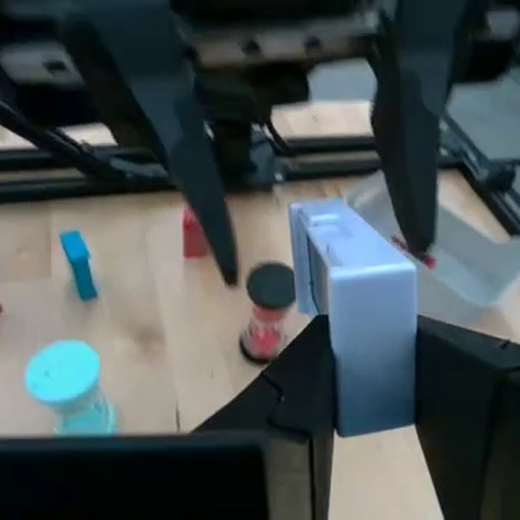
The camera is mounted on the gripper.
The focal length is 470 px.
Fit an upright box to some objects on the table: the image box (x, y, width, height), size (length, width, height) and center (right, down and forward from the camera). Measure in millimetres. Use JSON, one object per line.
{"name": "blue rectangular block", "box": [61, 231, 36, 69], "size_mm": [33, 16, 65], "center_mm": [-166, 9, 465]}

